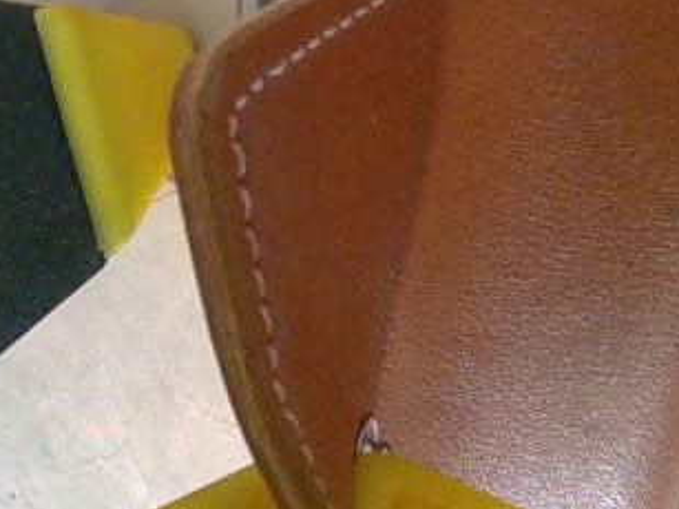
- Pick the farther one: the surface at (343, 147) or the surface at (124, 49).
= surface at (124, 49)
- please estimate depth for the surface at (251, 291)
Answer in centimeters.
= 7.3
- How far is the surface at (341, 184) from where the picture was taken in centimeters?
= 8.9
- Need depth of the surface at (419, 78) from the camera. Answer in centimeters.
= 9.7
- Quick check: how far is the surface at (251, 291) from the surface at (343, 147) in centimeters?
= 2.1
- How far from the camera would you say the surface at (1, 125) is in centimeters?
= 10.6
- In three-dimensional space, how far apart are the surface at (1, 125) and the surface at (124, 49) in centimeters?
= 2.2
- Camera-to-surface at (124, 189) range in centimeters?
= 11.9
